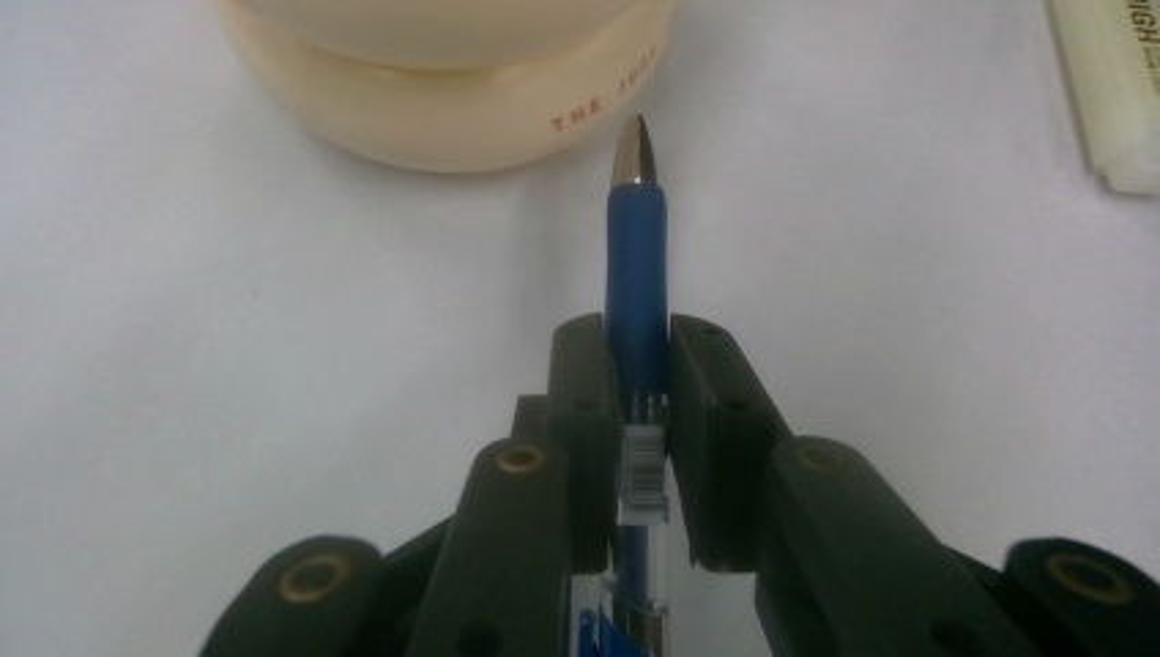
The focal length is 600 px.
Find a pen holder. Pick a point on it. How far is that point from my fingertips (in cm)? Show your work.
Where the fingertips would meet: pixel (631, 368), depth ≈ 11.4 cm
Pen holder: pixel (466, 94), depth ≈ 11.3 cm
Forward = object depth − fingertip depth = 11.3 − 11.4 = -0.1 cm
Right of the fingertips ≈ -3.1 cm
Down from the fingertips ≈ -5.2 cm
Total distance = √(forward² + right² + down²) = √((-0.1)² + (-3.1)² + (-5.2)²) = 6.1 cm
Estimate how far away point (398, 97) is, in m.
0.114
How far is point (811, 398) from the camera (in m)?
0.133
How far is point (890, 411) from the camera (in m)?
0.134
